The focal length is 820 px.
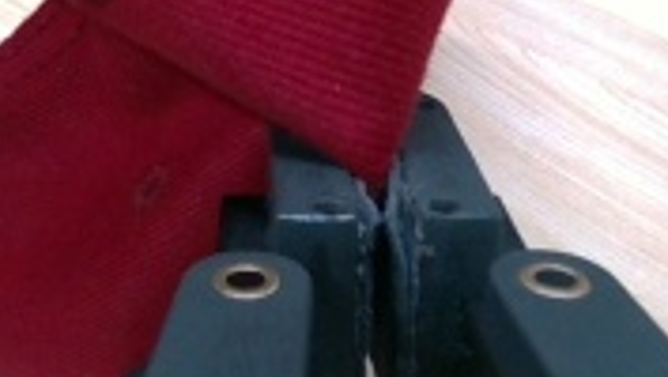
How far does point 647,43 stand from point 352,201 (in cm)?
26.8

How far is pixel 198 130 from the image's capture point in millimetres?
124

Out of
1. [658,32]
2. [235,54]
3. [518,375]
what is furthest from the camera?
[658,32]

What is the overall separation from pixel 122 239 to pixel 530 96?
195 mm

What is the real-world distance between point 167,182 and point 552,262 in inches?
2.86

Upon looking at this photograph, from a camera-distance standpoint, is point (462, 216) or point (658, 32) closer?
point (462, 216)

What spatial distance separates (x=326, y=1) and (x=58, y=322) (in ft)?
0.327

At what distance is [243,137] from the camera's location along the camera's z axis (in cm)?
11.8

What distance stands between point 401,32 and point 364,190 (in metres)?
0.018

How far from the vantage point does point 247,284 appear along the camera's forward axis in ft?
0.244

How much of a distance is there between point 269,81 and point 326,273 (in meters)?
0.023

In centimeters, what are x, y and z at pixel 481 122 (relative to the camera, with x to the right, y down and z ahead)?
(5.1, -2.4, 29.1)

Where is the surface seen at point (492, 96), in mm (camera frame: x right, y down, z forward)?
(57, -34, 300)

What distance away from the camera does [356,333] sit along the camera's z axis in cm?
8.6

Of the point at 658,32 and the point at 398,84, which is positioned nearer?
the point at 398,84

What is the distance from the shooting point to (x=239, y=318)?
68 millimetres

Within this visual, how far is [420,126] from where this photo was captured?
10.4 cm

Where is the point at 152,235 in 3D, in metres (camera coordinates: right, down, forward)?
(-0.031, 0.008, 0.139)

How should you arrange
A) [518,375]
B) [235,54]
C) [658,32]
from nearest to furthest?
[518,375] < [235,54] < [658,32]

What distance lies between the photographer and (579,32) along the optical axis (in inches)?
12.80

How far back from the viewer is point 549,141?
28.4 centimetres

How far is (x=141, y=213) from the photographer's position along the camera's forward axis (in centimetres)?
13.8

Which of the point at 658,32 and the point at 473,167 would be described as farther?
the point at 658,32
